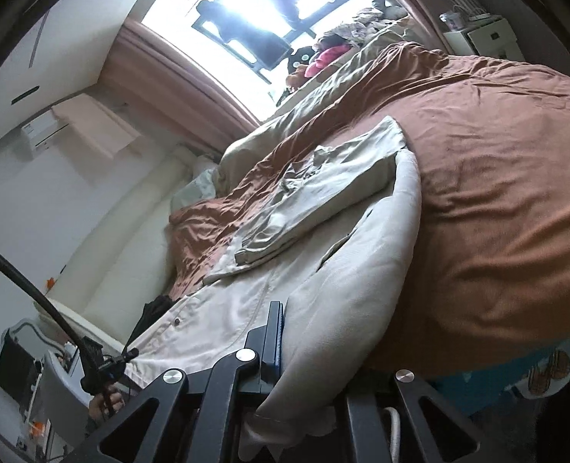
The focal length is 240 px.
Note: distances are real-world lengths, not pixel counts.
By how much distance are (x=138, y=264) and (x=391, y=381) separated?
153.1 cm

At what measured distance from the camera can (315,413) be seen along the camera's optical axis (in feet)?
0.219

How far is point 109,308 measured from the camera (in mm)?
1016

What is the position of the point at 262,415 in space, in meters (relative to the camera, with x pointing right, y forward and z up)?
(-0.008, 0.065, -0.062)

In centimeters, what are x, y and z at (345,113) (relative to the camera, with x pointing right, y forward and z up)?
(22.6, 82.5, 44.9)

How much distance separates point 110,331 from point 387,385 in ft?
4.510

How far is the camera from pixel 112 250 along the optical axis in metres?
1.217

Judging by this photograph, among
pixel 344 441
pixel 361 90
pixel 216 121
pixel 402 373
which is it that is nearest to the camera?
pixel 344 441

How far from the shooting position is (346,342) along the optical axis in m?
0.067

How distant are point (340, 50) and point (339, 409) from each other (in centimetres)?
193.1

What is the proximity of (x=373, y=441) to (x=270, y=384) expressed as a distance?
0.134ft

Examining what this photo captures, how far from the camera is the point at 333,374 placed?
0.064 meters

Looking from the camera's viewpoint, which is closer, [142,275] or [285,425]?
[285,425]

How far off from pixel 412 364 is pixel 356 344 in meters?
0.079

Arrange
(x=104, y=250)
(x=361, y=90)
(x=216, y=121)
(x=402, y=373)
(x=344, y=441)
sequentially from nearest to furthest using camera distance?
(x=344, y=441)
(x=402, y=373)
(x=361, y=90)
(x=104, y=250)
(x=216, y=121)

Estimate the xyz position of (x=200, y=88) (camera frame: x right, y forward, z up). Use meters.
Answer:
(-0.681, 1.655, 1.177)

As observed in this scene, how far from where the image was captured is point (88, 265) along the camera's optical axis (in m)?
1.060

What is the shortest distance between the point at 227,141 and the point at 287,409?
6.692ft

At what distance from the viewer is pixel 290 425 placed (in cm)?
6.5

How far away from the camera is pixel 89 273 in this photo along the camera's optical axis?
1044mm

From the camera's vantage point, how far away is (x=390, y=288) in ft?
0.255

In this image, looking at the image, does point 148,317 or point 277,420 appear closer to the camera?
point 277,420

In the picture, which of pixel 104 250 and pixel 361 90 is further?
pixel 104 250
